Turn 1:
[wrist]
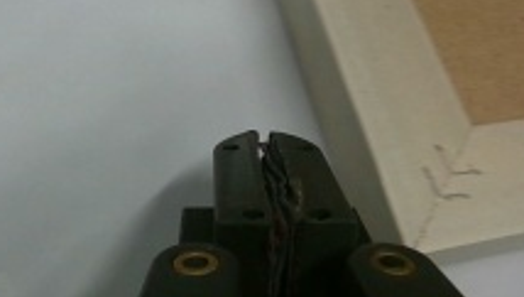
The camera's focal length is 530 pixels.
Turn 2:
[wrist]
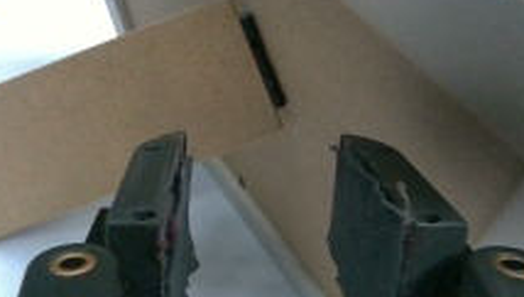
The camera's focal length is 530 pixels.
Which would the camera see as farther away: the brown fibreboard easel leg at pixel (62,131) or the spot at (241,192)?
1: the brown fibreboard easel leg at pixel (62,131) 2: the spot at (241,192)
2
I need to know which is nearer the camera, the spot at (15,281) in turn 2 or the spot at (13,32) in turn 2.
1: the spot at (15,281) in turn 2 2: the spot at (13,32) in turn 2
1
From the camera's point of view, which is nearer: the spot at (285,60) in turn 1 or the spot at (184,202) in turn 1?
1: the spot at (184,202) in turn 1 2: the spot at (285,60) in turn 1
1
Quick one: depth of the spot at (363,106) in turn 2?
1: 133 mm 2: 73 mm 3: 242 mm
1
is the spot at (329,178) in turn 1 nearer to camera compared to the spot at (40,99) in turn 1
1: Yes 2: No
1
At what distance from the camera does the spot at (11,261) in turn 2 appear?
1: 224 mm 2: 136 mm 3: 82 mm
1
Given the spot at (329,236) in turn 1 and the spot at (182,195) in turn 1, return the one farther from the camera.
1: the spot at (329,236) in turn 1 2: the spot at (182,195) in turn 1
2
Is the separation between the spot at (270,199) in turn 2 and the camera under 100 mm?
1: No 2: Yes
1
